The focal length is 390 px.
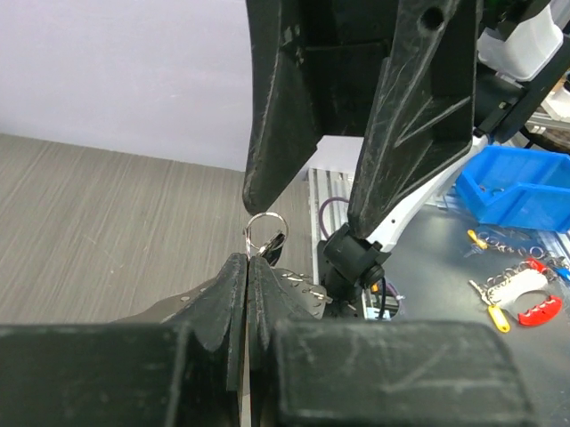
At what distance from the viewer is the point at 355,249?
1.804ft

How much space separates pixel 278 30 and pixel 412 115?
2.72 inches

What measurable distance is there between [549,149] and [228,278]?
1.520m

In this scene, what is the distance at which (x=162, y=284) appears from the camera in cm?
60.1

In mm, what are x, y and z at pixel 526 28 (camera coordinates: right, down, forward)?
(220, -170, 370)

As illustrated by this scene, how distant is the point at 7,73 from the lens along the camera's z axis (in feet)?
2.304

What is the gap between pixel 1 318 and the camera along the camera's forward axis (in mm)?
507

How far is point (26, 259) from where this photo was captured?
577mm

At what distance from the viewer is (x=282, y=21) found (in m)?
0.170

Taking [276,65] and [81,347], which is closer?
[81,347]

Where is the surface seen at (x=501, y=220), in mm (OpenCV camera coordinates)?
(453, 14, 845)

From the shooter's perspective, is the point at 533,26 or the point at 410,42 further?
the point at 533,26

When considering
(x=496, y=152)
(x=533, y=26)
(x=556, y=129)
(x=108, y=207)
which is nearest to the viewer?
(x=533, y=26)

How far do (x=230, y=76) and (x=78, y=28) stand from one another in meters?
0.278

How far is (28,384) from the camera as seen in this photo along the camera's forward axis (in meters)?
0.030

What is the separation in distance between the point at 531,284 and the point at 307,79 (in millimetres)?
747

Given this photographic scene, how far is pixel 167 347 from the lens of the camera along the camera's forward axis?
34 mm

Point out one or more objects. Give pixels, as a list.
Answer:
- blue bin (529, 182)
- wire ring (265, 233)
